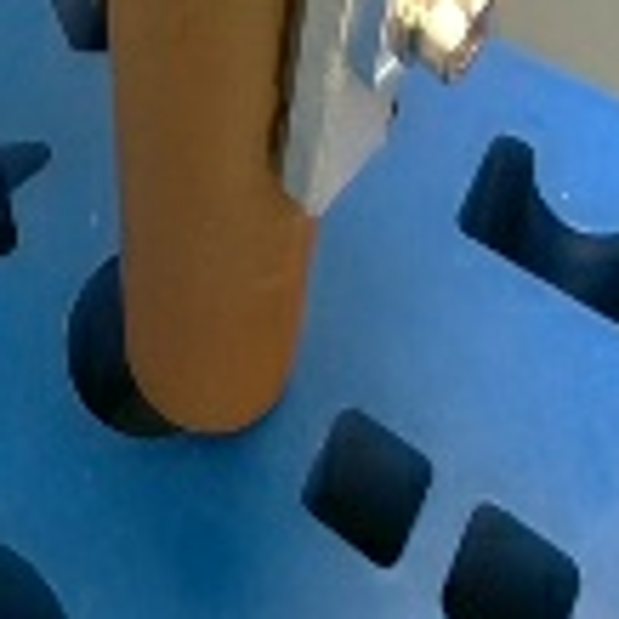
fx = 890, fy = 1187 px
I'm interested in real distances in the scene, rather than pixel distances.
Say how far the spot at pixel (496, 144) is from the spot at pixel (93, 394).
=> 4.8 inches
Estimate depth: the board at (587, 411). Not visible? Then just say can't see it.
=> 8.4 inches
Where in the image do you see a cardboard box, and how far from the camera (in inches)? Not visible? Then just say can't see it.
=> can't see it
closer to camera: the spot at pixel (201, 417) or the spot at pixel (173, 31)?
=> The spot at pixel (173, 31)
